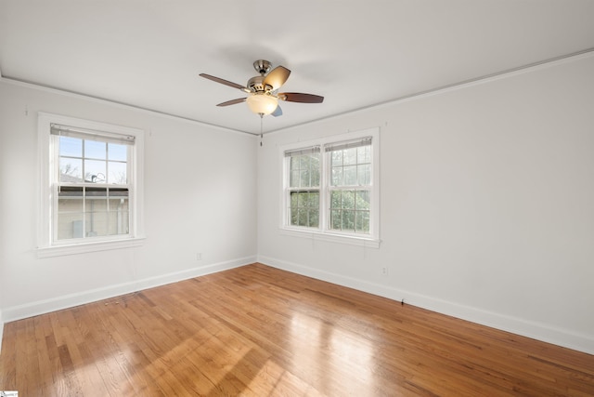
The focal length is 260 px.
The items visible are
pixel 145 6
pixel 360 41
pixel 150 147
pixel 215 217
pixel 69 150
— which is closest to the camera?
pixel 145 6

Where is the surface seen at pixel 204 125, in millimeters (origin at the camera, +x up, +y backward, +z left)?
(1239, -4531, 1580)

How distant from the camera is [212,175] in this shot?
4.68 metres

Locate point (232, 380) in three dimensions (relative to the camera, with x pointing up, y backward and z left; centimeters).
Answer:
(-136, -198, 48)

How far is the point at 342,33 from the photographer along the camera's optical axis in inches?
81.5

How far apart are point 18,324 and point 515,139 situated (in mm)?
5494

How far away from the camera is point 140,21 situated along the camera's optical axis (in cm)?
195

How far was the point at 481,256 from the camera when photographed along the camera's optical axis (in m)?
2.88

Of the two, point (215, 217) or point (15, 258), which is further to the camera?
point (215, 217)

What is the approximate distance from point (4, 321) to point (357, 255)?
4162mm

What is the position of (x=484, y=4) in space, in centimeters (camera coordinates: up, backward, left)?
(129, -176, -124)

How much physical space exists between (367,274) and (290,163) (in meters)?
2.39

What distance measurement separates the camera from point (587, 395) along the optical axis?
6.10 feet

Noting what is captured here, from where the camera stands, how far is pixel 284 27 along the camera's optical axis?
2.00m

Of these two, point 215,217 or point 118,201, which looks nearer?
point 118,201

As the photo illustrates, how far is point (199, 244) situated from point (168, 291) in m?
0.93

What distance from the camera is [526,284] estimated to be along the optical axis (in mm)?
2623

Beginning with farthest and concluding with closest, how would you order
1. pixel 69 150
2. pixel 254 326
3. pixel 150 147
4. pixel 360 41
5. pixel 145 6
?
1. pixel 150 147
2. pixel 69 150
3. pixel 254 326
4. pixel 360 41
5. pixel 145 6

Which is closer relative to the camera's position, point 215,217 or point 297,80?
point 297,80

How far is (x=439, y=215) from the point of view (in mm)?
3164

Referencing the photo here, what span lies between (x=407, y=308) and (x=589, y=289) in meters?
1.62

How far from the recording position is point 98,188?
11.5 feet

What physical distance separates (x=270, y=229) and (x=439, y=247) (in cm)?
299
